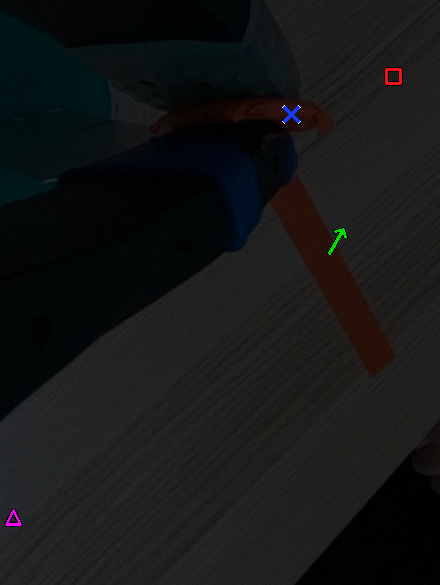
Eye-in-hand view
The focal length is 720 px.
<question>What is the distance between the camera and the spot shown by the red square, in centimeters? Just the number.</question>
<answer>36.7</answer>
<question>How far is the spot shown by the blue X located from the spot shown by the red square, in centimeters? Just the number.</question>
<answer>27.4</answer>
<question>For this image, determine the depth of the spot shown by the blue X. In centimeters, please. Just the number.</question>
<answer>11.9</answer>
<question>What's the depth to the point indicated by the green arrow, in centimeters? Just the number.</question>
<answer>37.8</answer>
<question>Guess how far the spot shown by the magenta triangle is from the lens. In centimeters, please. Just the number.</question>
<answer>33.9</answer>
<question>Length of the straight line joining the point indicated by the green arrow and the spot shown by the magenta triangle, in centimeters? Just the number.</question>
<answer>20.6</answer>
